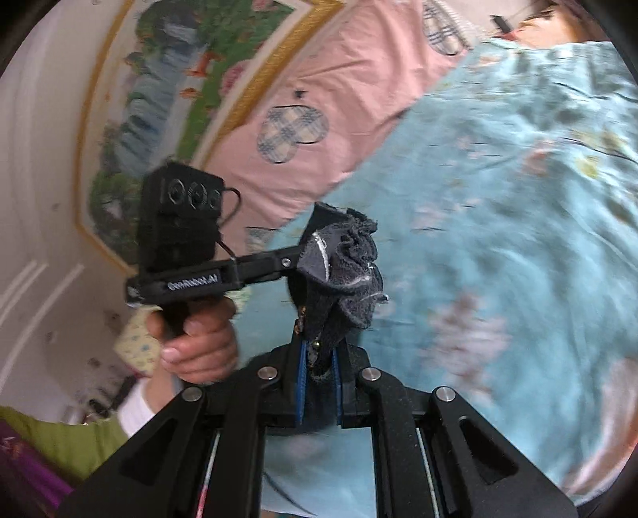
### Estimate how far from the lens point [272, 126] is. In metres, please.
0.660 m from the camera.

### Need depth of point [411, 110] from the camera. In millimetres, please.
I'd estimate 508 mm.

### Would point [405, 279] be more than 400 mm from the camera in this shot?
nope

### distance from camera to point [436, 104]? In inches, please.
16.3 in, roughly.

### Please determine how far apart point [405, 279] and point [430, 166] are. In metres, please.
My estimate is 0.200 m.

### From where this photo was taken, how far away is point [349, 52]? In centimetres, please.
Approximately 50.3 cm.

